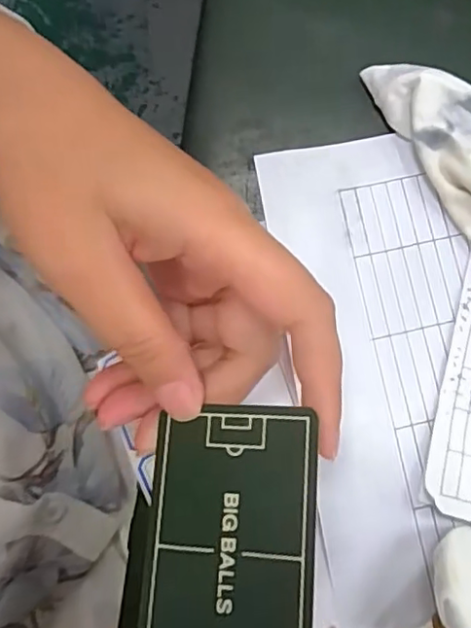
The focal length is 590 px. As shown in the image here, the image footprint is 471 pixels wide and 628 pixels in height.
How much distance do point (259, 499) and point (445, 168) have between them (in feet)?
0.491

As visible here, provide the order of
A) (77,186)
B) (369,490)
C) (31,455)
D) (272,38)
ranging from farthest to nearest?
(31,455) → (272,38) → (369,490) → (77,186)

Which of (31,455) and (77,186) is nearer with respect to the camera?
(77,186)

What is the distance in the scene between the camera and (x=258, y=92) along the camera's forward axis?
1.157 ft

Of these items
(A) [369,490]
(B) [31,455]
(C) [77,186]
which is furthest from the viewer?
(B) [31,455]

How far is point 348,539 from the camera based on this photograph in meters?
0.235

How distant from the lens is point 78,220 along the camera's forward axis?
0.575 feet

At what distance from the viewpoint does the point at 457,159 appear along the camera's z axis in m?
0.234

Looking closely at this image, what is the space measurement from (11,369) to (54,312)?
51mm

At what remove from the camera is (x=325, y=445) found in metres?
0.188

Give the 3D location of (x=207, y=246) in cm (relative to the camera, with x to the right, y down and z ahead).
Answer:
(-0.7, -2.0, 17.1)

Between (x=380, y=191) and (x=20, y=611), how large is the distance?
315 millimetres

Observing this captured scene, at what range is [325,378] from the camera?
0.597 feet

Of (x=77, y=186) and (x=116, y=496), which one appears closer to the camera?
(x=77, y=186)

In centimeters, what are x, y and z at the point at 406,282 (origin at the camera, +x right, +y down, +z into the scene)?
(7.3, -1.4, 24.1)

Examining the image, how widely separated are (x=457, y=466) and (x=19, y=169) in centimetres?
18.5

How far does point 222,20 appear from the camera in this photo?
1.024 ft

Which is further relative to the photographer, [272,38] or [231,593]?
[272,38]

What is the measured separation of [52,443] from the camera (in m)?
0.383

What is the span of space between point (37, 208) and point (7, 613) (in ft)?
0.963

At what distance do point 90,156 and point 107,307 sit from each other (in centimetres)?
4.5

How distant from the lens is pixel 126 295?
0.594 ft

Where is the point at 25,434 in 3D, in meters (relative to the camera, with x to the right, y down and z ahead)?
(-0.114, 0.064, 0.367)
